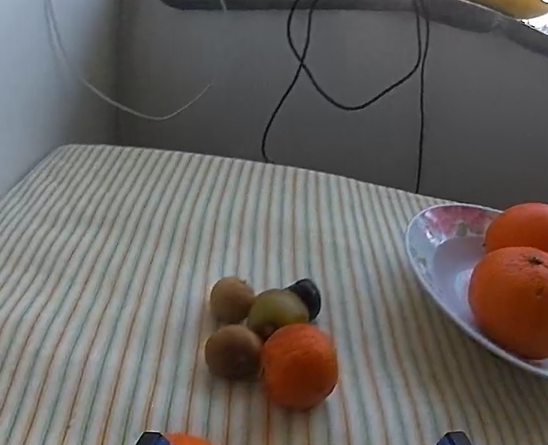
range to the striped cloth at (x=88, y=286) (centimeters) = 25.5
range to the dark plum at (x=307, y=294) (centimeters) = 25.4
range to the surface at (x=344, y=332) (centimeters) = 25.2
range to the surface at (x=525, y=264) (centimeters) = 23.3
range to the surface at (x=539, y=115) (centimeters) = 56.8
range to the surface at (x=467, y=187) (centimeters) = 63.8
